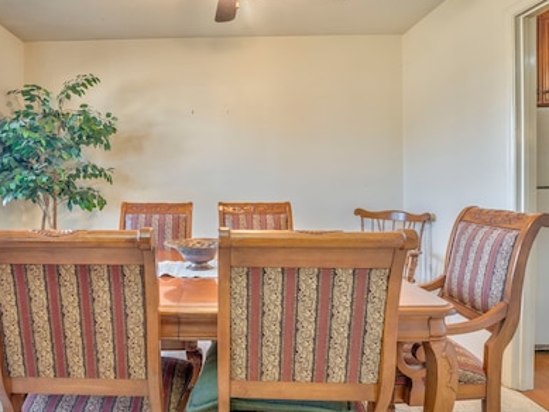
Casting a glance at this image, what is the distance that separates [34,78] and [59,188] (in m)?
1.26

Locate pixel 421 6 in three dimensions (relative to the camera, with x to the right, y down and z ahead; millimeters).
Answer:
(1037, -1469, 3037)

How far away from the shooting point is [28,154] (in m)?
2.54

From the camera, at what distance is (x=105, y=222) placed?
3.35m

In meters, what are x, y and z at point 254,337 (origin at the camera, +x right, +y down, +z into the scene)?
(-0.06, 0.35, 1.04)

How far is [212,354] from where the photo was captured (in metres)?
1.42

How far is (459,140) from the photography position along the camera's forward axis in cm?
288

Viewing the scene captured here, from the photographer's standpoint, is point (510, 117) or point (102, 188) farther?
point (102, 188)

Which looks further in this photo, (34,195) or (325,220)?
(325,220)

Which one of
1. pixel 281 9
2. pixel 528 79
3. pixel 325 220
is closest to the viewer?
pixel 528 79

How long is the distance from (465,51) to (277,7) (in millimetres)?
1290

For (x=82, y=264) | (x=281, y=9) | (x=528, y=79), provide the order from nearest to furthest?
1. (x=82, y=264)
2. (x=528, y=79)
3. (x=281, y=9)

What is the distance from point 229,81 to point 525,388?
2.91m

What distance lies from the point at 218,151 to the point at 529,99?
215 centimetres

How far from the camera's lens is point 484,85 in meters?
2.61

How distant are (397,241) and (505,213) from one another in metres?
0.98

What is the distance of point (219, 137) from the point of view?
3.43 metres

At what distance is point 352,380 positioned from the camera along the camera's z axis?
110 cm

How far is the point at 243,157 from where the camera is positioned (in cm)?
347

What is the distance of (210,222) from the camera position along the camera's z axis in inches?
136

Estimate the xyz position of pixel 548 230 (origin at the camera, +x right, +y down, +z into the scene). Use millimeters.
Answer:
(1688, 148, 2830)

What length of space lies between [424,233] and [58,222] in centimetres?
312

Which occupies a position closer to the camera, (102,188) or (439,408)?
(439,408)
